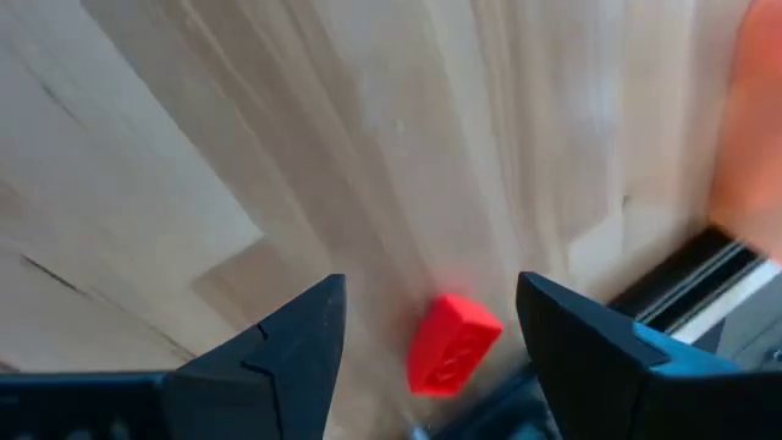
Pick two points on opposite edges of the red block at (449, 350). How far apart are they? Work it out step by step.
Actual size ≈ 3.5 cm
Edge pixels: (418, 328), (474, 368)
Size in pixels = √((474 - 418)² + (368 - 328)²) = 69 px
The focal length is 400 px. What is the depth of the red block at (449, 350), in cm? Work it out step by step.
Distance = focal length × actual size / size in pixels = 400 × 3.5 / 69 = 20.3 cm
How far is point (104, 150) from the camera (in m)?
0.113
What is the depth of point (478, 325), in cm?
19.5
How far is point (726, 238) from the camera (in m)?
0.303
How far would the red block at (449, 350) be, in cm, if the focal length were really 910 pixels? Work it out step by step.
Distance = focal length × actual size / size in pixels = 910 × 3.5 / 69 = 46.2 cm
